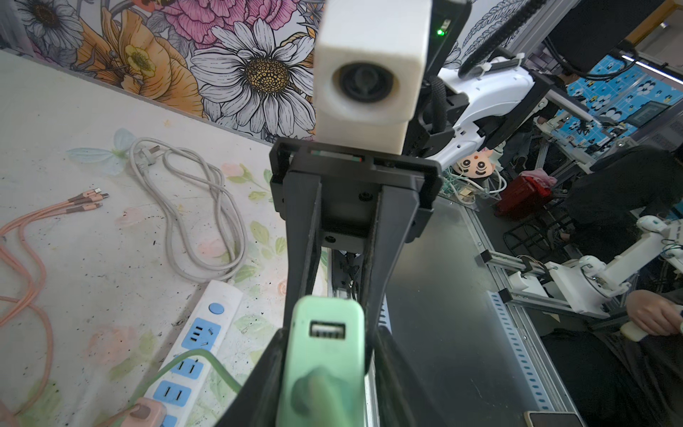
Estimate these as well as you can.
Input: If a robot told to pick up whichever of the plug at (x=325, y=354) or the white power strip at (x=200, y=332) is on the left grabbed the wrong one, which did it grab?
1: the plug 2: the white power strip
Output: 1: the plug
Input: To make the white power strip at (x=200, y=332) as far from the camera as the plug at (x=325, y=354), which way would the white power strip at (x=200, y=332) need to move, toward the camera or away from the camera?
1: away from the camera 2: toward the camera
Output: 2: toward the camera
Input: Suppose a depth sensor read the plug at (x=325, y=354) as exactly as far away as the white power strip at (x=200, y=332), and the reading for the white power strip at (x=200, y=332) was accurate. Was the reading for the plug at (x=325, y=354) too high or too low?
1: too low 2: too high
Output: 2: too high
Input: If the plug at (x=325, y=354) were mistakenly moved to exactly where the white power strip at (x=200, y=332) is, would it shift to the left or right?
1: left 2: right
Output: 1: left
